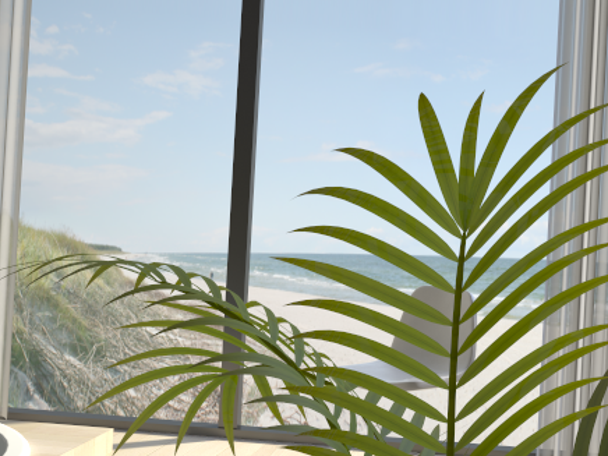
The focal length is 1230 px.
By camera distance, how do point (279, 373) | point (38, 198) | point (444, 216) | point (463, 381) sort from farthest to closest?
1. point (38, 198)
2. point (279, 373)
3. point (463, 381)
4. point (444, 216)

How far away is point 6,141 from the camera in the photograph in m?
5.05

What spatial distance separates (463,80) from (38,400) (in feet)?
20.3

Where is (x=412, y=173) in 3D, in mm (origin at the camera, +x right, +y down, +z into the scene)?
(1323, -666, 15083)

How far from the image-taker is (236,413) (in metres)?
5.01

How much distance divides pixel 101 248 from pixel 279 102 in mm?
2708

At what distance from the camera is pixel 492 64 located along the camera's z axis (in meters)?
14.9

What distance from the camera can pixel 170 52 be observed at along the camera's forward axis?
14881 millimetres

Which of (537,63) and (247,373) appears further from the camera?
(537,63)

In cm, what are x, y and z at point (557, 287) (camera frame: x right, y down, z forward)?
(94, 23, 456)

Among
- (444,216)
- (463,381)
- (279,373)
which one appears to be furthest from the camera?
(279,373)

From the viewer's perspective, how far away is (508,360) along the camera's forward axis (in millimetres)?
14960

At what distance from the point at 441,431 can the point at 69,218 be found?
5100 mm

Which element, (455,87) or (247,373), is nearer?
(247,373)

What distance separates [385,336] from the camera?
49.9 ft

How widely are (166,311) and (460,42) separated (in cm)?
479

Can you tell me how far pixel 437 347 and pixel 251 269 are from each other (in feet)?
46.9

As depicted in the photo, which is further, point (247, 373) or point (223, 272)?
point (223, 272)

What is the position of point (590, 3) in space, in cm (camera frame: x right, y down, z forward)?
(107, -84, 450)

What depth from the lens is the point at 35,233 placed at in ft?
47.8

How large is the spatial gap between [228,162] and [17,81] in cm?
1000

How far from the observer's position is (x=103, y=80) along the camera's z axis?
48.2ft

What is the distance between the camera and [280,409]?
1529cm
